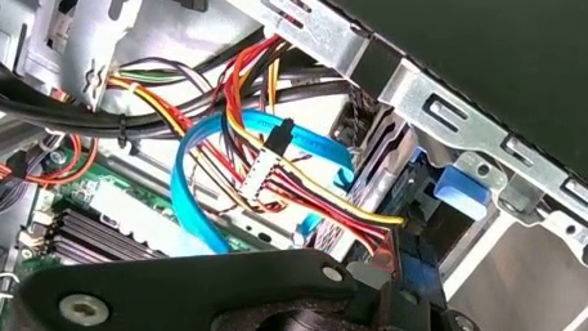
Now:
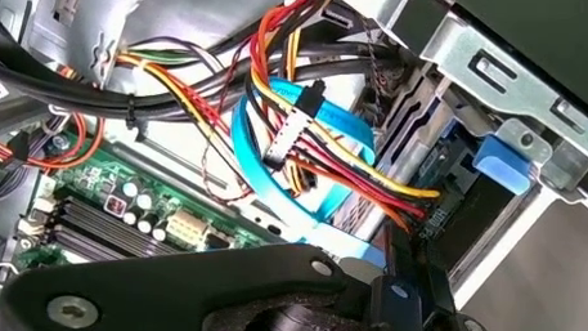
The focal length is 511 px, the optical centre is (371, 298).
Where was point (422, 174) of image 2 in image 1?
[394, 195]
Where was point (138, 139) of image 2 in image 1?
[131, 153]
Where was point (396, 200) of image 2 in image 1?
[365, 225]
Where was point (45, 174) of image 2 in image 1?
[43, 188]
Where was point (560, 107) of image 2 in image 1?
[509, 143]
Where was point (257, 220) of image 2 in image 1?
[249, 229]
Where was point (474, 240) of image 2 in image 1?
[439, 259]
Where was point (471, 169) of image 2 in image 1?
[433, 196]
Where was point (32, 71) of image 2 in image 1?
[28, 99]
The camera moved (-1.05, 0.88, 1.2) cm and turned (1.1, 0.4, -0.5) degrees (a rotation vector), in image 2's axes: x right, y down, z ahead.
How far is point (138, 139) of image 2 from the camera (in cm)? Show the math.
In image 1: (131, 153)
Lens distortion: small
Corrected for the turn = (131, 153) rotated by (-1.1, -0.4, 0.5) degrees = (129, 161)
Disparity in y = 161 − 139 = 22 px
Pixels from centre = 161 − 298 = -137 px
Depth = (focal length × move down − pixels from centre × move ahead) ÷ disparity = (511 × 0.88 − (-137) × 1.2) ÷ 22 = (449.68 − (-164.4)) ÷ 22 = 614.08 ÷ 22 = 27.9 cm
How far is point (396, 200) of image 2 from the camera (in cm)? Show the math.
In image 1: (365, 225)
Lens distortion: small
Corrected for the turn = (365, 225) rotated by (-1.1, -0.4, 0.5) degrees = (362, 235)
Disparity in y = 235 − 200 = 35 px
Pixels from centre = 235 − 298 = -63 px
Depth = (focal length × move down − pixels from centre × move ahead) ÷ disparity = (511 × 0.88 − (-63) × 1.2) ÷ 35 = (449.68 − (-75.6)) ÷ 35 = 525.28 ÷ 35 = 15.0 cm
